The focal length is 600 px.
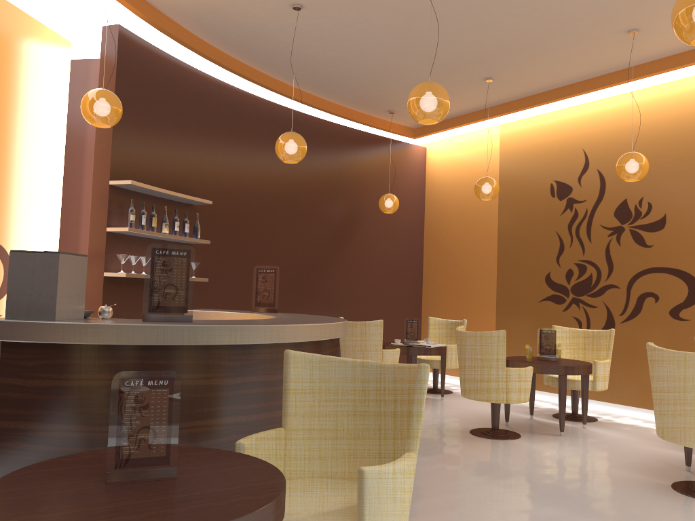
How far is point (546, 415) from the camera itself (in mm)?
6841

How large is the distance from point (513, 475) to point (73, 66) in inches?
242

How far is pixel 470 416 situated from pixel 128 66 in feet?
16.7

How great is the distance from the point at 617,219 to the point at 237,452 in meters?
6.42

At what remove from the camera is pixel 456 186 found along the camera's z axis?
9.48 metres

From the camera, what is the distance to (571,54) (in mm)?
6588

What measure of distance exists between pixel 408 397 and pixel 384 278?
6.96 metres

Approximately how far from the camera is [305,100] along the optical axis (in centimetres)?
811

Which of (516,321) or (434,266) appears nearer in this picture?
(516,321)

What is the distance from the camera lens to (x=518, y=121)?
8.61m

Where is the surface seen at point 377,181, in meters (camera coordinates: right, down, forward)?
(0.47, -1.23, 9.37)

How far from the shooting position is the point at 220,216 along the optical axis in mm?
7205

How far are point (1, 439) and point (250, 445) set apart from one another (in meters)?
1.32

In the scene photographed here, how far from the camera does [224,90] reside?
23.9 feet

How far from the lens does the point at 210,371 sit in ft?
10.1

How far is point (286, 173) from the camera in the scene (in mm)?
8140

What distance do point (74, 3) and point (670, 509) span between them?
6274 millimetres

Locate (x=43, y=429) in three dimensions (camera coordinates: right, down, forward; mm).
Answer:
(-1440, 800, 2854)

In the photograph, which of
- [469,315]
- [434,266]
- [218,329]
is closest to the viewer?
[218,329]

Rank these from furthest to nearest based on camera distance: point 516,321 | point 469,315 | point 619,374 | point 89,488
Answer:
1. point 469,315
2. point 516,321
3. point 619,374
4. point 89,488

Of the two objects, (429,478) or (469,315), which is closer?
(429,478)

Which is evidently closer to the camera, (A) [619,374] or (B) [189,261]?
(B) [189,261]

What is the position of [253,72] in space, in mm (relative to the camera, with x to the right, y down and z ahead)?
(-1144, -2284, 7325)
